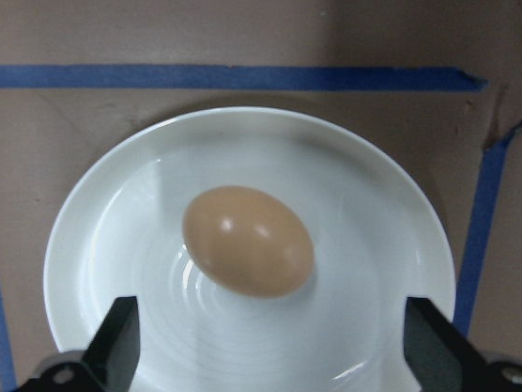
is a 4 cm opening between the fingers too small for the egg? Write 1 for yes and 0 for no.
1

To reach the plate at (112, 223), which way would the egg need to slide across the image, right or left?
left

